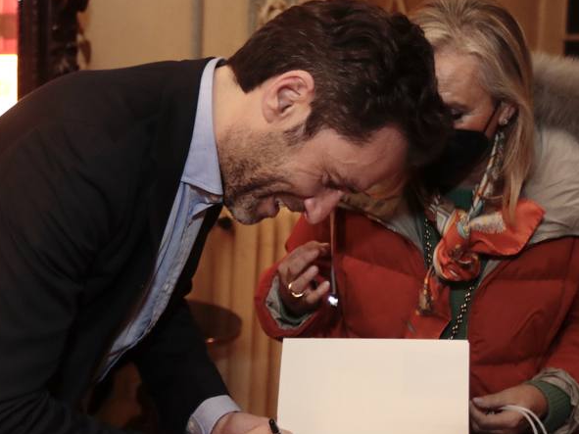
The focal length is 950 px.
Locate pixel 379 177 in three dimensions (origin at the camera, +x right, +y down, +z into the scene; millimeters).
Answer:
(123, -53, 1292)

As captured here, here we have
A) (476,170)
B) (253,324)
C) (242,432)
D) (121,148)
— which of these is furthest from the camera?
(253,324)

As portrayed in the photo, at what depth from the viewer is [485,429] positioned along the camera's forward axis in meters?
1.49

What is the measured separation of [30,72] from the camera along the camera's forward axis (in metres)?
2.45

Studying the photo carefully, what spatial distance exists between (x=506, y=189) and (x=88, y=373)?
2.51 feet

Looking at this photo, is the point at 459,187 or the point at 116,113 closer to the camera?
the point at 116,113

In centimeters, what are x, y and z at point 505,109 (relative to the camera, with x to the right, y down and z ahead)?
(36, -18, 158)

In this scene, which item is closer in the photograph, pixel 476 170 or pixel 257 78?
pixel 257 78

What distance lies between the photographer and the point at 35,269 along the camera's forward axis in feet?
3.38

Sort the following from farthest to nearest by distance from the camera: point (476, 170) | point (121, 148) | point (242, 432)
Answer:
point (476, 170), point (242, 432), point (121, 148)

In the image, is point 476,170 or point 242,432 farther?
point 476,170

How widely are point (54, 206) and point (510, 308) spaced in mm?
852

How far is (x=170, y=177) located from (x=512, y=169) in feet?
2.18

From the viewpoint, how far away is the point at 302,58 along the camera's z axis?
3.99 feet

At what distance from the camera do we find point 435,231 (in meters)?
1.64

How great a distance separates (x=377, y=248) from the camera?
167cm

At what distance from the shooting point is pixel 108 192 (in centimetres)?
109

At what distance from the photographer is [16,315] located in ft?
3.35

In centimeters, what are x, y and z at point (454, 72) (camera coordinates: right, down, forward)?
(27, -23, 153)

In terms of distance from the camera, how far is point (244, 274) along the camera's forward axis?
3289 mm

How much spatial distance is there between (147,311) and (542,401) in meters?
0.64

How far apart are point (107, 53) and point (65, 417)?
2.10 metres

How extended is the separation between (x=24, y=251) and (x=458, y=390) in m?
0.57
